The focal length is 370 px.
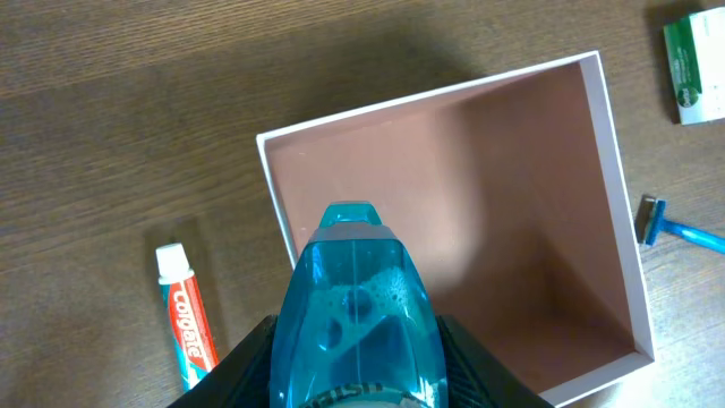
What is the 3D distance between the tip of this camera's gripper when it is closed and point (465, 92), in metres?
0.180

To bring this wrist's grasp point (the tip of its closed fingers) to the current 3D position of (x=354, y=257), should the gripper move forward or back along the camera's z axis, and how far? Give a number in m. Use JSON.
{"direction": "back", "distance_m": 0.017}

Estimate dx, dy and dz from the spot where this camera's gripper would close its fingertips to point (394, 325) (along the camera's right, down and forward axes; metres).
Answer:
(0.007, -0.010, -0.024)

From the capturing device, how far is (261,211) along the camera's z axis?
0.265 metres

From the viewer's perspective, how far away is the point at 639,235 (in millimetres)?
324

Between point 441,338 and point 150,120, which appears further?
point 150,120

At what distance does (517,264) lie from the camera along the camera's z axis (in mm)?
303

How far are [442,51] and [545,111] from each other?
0.091m

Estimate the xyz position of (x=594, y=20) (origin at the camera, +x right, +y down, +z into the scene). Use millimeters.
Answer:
(194, -155, 307)

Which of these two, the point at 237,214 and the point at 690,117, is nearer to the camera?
the point at 237,214

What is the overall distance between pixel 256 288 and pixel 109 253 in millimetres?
101

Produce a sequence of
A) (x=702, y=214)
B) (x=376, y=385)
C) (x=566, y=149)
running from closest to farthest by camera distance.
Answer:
1. (x=376, y=385)
2. (x=566, y=149)
3. (x=702, y=214)

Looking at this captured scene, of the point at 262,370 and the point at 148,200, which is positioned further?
the point at 148,200

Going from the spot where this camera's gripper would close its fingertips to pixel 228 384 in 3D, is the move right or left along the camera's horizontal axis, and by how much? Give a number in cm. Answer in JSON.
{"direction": "left", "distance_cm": 2.2}

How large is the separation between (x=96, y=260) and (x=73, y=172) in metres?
0.060

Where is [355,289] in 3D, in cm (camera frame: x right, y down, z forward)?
(-0.2, 1.7, 7.4)

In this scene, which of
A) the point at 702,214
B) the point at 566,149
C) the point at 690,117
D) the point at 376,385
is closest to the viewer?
the point at 376,385

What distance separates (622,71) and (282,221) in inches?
12.49

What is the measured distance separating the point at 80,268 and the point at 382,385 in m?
0.266

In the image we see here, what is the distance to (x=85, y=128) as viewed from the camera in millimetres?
242

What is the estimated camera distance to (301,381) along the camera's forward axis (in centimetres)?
6.7

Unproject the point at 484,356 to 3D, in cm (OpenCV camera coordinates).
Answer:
(2.3, 2.9, 6.9)

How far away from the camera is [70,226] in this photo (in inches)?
9.60

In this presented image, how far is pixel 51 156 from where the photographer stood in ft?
0.786

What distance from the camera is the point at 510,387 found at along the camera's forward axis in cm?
5.9

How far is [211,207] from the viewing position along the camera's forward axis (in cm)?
25.9

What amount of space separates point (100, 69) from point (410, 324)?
27.5 centimetres
